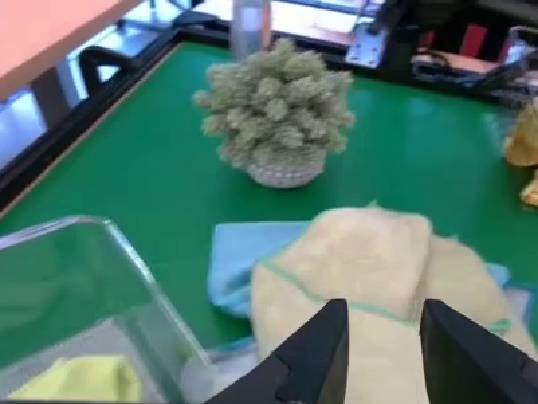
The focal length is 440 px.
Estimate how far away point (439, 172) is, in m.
0.563
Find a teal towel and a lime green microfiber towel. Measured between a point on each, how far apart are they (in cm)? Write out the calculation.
Teal towel: at (246, 242), depth ~ 42.7 cm
Lime green microfiber towel: at (89, 377), depth ~ 25.2 cm
Offset in the image plane ~ 9.9 cm
Depth offset = 42.7 - 25.2 = 17.5 cm
Total distance = sqrt(offset in the image plane**2 + depth offset**2) = sqrt(9.9**2 + 17.5**2) = 20.1 cm
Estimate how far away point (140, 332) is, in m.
0.345
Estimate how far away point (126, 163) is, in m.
0.492
